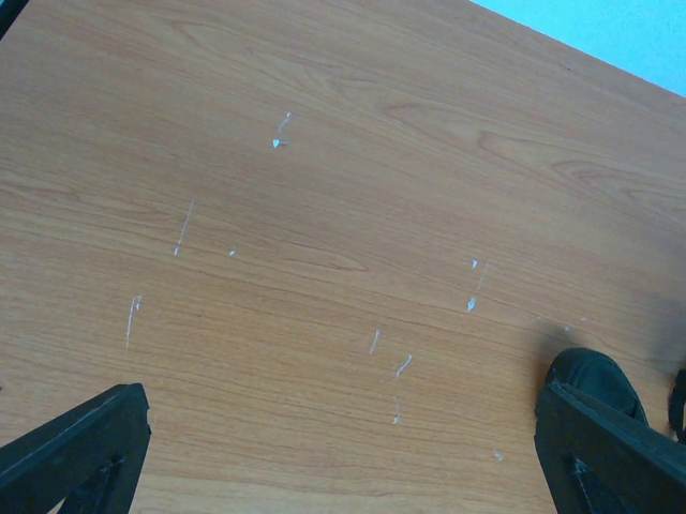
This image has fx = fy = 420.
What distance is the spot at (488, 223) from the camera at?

I'd say 398 mm.

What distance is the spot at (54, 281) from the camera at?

I'd say 277 mm.

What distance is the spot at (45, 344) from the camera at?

I'd say 264 mm.

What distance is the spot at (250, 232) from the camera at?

I'd say 327 mm.

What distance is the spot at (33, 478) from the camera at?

I'd say 62 mm.

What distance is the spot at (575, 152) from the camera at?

I'd say 467 mm.

